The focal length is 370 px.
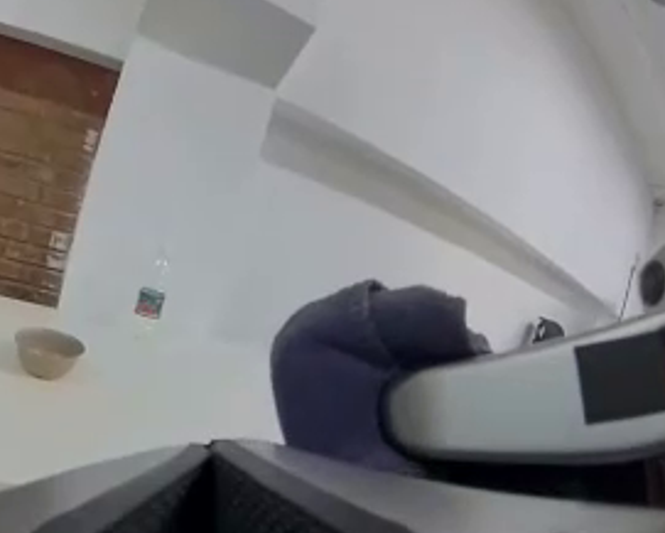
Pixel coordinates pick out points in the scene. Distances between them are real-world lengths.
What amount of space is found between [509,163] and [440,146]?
564 mm

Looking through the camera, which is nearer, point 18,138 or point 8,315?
point 8,315

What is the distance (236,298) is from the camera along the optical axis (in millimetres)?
1190

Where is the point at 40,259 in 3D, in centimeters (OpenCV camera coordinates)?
(-77.9, -2.1, 78.8)

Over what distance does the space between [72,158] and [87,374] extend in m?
0.644

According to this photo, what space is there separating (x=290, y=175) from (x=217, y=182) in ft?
1.289

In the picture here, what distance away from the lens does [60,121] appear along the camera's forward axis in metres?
0.765

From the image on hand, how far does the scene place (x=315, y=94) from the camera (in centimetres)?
108.8

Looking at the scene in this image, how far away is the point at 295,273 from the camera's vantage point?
1.325 metres

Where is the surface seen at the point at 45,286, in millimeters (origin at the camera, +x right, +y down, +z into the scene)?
(-777, 58, 806)

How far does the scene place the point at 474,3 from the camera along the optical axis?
157.5cm

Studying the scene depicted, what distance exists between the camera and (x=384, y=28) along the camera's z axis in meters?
1.236

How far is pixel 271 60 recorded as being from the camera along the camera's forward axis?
88.1 centimetres

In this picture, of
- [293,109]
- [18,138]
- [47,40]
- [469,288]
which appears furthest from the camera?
[469,288]

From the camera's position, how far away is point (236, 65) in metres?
0.863

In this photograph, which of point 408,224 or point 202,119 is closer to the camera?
point 202,119

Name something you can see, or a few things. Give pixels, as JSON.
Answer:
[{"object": "bowl", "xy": [47, 354]}]

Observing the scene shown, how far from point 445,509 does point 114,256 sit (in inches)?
34.46
